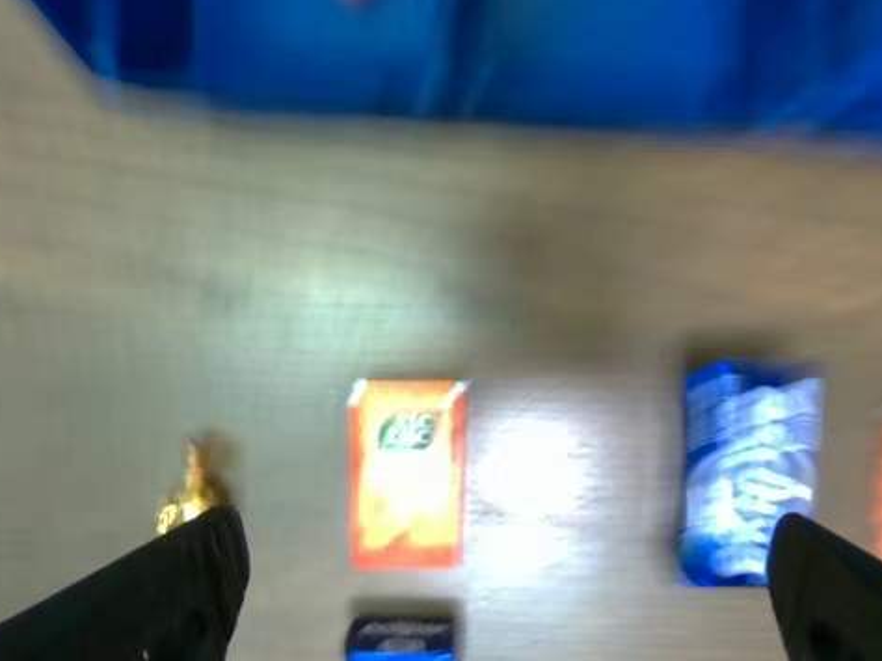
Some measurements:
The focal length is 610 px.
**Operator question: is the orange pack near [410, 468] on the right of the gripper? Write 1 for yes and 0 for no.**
0

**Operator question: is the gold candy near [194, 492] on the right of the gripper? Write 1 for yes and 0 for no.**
0

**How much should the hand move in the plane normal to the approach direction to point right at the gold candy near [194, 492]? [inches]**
Move the gripper 4.6 in to the left and 3.1 in down.

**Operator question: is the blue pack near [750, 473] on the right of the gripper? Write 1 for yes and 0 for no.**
1

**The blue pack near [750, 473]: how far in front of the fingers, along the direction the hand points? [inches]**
About 4.1 in along the axis.

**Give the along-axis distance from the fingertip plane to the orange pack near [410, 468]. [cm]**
The orange pack near [410, 468] is 10.5 cm ahead.

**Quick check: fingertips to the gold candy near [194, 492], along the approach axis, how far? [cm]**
9.2 cm more.

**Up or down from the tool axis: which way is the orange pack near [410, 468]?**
Go down.

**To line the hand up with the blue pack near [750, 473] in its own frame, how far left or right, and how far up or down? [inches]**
In the tool frame, pointing the fingers straight at the blue pack near [750, 473] calls for a shift of 3.3 in to the right and 2.7 in down.

